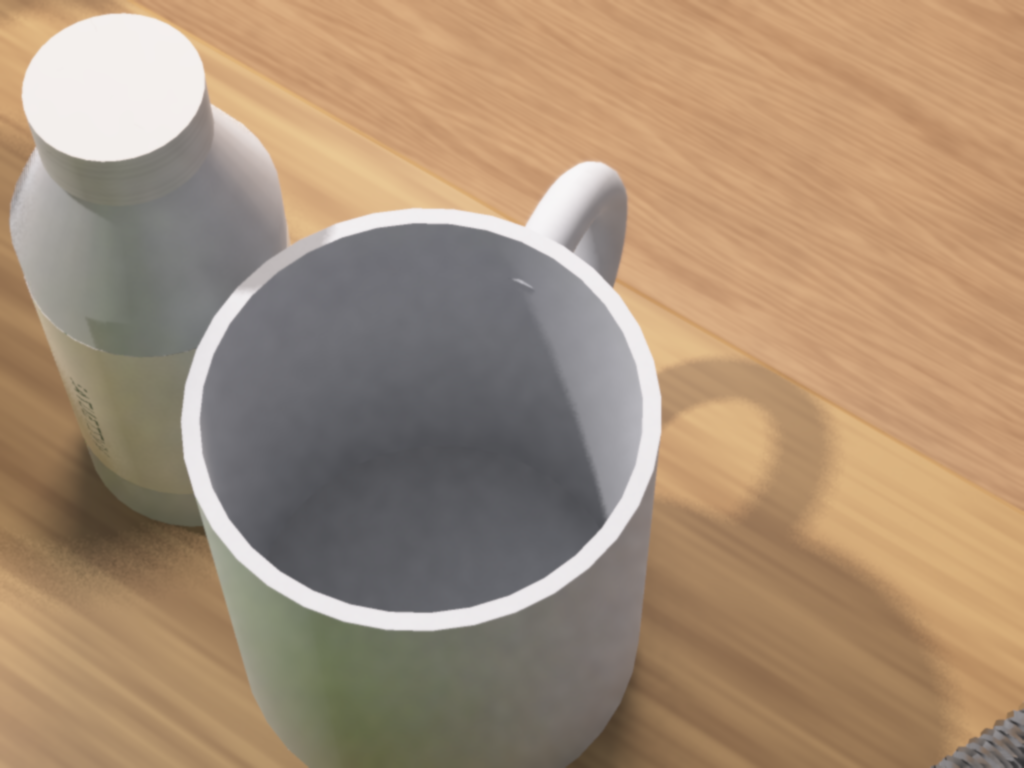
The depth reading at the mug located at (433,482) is 47 centimeters.
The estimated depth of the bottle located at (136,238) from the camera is 39 centimeters.
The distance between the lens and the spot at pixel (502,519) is 46 centimeters.
